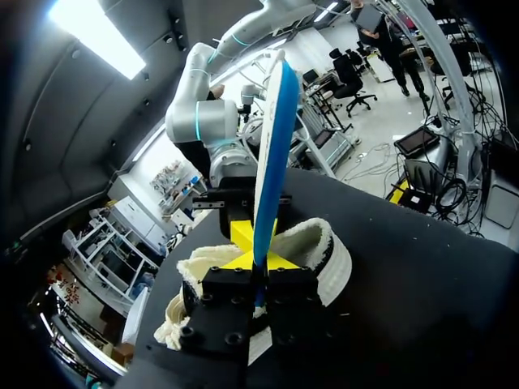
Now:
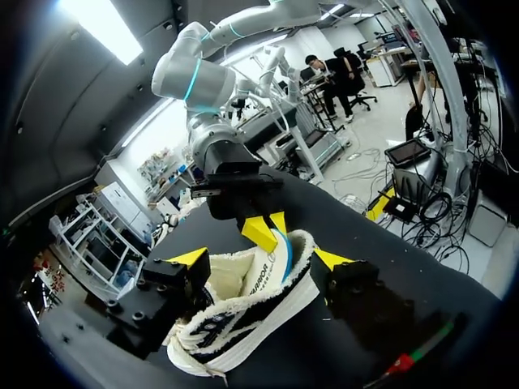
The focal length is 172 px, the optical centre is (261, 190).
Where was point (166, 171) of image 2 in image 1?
[179, 183]
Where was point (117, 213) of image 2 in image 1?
[131, 227]
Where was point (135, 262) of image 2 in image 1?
[152, 274]
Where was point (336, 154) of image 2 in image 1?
[346, 153]
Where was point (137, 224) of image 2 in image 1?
[152, 237]
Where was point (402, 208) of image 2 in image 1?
[417, 200]
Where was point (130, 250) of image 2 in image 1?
[145, 262]
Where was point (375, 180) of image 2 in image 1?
[387, 175]
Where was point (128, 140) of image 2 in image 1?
[139, 154]
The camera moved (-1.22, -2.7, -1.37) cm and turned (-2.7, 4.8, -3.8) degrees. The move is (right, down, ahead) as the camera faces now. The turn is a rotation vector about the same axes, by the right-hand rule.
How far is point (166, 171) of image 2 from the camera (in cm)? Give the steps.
Match in image 1: (179, 183)
Lens distortion: too large to triangulate
Depth ≈ 436.4 cm
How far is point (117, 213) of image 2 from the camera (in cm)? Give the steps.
Match in image 1: (131, 227)
Lens distortion: too large to triangulate
Depth ≈ 286.8 cm
